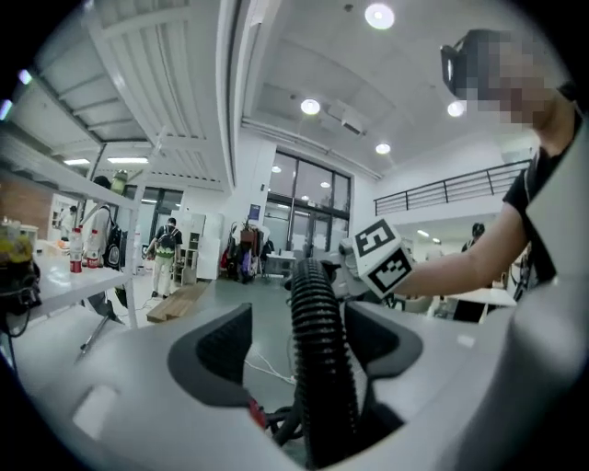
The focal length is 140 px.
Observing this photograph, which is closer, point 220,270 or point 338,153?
point 220,270

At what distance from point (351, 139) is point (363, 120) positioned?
0.927 meters

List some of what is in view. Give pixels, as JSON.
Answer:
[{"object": "hose", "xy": [317, 350]}]

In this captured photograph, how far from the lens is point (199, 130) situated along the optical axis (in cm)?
159.3

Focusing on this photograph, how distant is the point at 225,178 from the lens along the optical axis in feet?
9.118

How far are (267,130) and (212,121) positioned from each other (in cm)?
346.1

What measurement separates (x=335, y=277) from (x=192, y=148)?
295.3cm

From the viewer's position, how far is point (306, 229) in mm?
4898

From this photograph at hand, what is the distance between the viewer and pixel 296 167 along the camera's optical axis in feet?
16.082

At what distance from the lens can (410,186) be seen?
427.9 cm

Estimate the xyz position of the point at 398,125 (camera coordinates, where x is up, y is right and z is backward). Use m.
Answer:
(3.540, 3.283, -3.196)

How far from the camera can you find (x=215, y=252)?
3091 mm

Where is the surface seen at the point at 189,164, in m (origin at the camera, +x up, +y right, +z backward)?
(1.634, -2.547, -2.542)

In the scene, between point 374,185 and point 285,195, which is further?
point 374,185

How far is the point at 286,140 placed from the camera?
4.250 meters

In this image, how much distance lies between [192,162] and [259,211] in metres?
2.173

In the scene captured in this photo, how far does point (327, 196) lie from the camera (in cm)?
532.5

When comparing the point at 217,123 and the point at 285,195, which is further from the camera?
the point at 285,195
